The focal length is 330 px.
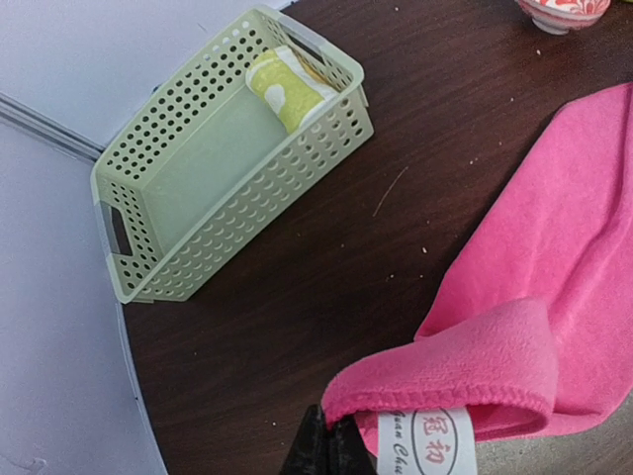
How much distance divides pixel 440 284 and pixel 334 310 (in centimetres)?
9.1

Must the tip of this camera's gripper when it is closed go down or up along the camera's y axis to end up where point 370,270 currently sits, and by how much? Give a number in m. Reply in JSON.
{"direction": "up", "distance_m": 0.034}

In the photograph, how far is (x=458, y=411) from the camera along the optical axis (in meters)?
0.079

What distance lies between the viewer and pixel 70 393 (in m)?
0.309

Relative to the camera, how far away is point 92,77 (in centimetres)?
40.2

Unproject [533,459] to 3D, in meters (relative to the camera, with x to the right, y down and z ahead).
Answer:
(0.165, 0.168, 0.191)

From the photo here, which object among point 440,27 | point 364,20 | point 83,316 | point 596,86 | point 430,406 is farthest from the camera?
point 83,316

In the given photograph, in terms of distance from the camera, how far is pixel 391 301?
266 millimetres

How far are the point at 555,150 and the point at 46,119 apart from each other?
0.721 m

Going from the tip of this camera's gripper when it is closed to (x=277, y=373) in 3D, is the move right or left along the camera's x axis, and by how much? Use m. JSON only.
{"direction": "left", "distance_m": 0.044}

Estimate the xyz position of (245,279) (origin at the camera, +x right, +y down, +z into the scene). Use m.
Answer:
(-0.078, 0.031, 0.321)

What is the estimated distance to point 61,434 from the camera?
26.7cm

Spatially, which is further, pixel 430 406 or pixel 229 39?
pixel 229 39

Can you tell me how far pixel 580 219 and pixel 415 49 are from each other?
0.788 feet

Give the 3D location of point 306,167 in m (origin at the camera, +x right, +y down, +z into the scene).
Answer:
(-0.016, -0.069, 0.283)

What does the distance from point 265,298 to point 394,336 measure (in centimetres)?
12.5

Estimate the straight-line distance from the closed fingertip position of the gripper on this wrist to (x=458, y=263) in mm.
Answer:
186

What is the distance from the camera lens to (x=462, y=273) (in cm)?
24.2

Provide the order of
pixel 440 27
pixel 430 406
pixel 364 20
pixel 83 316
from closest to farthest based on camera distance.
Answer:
pixel 430 406 < pixel 440 27 < pixel 364 20 < pixel 83 316

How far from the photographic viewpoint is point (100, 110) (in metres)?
0.462

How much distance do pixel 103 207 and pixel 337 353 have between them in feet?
0.981

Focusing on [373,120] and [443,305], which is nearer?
[443,305]

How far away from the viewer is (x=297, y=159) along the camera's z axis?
269 mm

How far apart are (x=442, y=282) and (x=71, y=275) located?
19.27 inches

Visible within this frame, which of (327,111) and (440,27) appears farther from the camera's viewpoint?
(440,27)

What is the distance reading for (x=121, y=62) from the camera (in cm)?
40.8

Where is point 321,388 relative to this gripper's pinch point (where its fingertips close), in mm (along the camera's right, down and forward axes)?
(-4, 68, 176)
